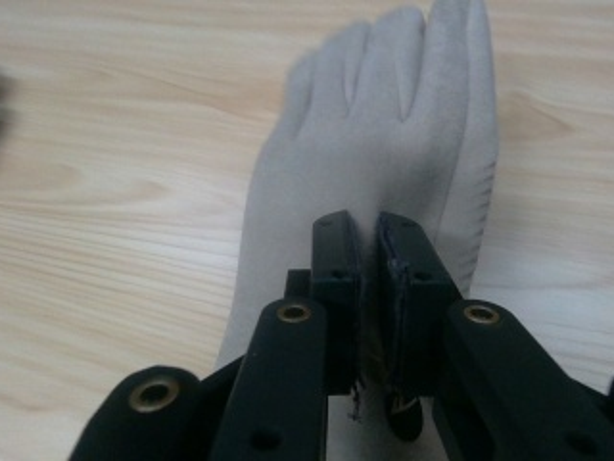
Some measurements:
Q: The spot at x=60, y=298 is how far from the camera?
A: Around 17.2 centimeters.
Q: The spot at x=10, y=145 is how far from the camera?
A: Around 22.2 centimeters.
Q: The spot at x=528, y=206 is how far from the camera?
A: Around 15.5 centimeters.
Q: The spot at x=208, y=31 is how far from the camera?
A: Around 23.8 centimeters.
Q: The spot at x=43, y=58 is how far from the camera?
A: Around 25.4 centimeters.
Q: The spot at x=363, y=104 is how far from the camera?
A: Around 12.3 centimeters.
